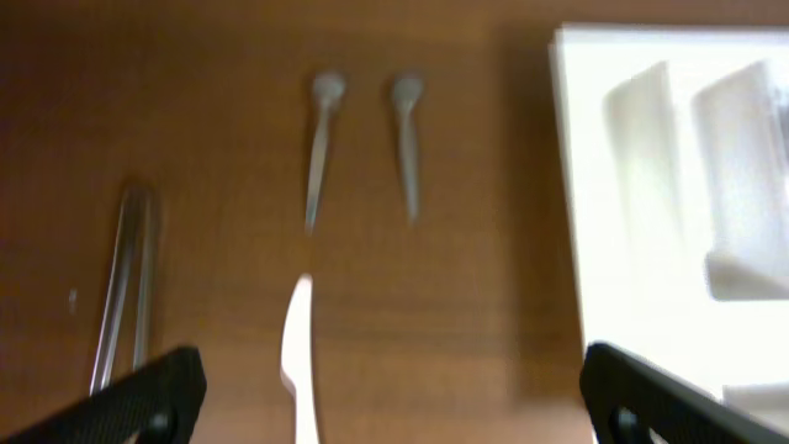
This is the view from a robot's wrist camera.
In the end effector's own frame, reaching the metal spoon @ (x=329, y=82) takes a move of 5.7 cm to the left, 2.9 cm up and 29.4 cm forward.
